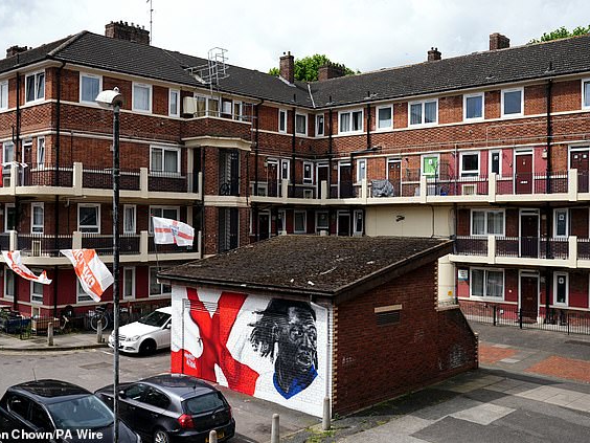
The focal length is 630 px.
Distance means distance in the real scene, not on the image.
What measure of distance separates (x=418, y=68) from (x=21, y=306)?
2473cm

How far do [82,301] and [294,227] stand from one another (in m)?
14.1

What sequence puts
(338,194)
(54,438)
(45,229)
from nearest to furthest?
(54,438), (45,229), (338,194)

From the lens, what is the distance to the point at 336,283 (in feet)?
49.5

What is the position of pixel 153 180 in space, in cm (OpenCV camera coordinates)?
(-653, -188, 2906)

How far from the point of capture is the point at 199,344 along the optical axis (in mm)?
18180

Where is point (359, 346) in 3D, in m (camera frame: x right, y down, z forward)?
(1.57, 3.05, 15.53)

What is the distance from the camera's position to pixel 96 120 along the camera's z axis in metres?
28.0

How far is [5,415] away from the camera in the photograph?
12.5 metres

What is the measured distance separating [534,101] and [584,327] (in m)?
10.6

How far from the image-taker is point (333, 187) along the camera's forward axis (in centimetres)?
3735

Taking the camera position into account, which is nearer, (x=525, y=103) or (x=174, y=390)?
(x=174, y=390)

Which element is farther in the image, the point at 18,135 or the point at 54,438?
the point at 18,135

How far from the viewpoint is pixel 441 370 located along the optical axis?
18.5m

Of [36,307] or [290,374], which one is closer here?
[290,374]

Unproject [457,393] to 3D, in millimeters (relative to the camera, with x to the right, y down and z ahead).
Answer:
(4398, 4639, 17192)

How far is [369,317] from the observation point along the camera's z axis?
15.8 m

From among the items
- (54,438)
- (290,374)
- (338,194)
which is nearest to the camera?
(54,438)

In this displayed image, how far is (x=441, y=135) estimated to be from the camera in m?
33.1

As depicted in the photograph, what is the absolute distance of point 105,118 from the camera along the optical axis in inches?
1118

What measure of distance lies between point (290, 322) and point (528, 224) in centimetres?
1838

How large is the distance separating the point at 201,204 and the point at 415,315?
15.9 meters

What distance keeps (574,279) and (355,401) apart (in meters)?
17.2
